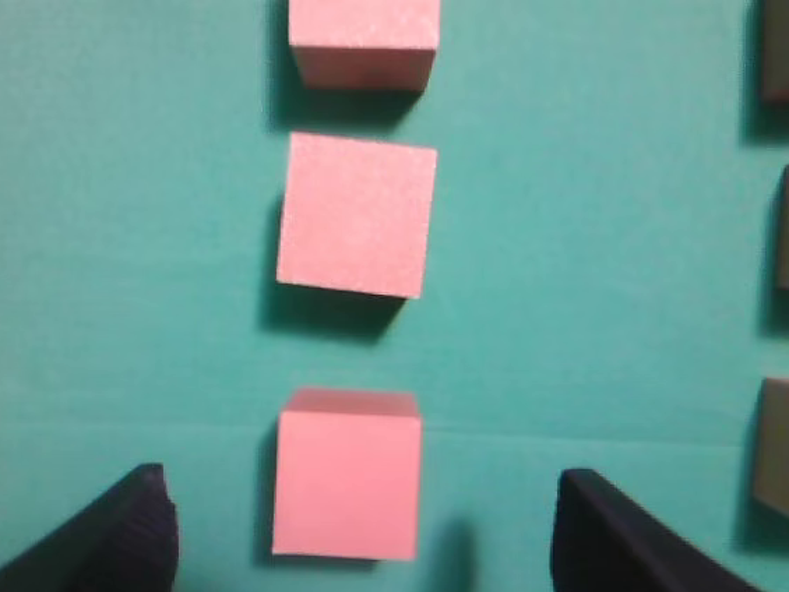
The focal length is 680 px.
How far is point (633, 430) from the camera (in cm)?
17.2
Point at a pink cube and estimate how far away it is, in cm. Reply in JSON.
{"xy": [345, 475], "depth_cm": 14.3}
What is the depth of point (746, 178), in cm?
16.8
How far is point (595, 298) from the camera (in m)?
0.170
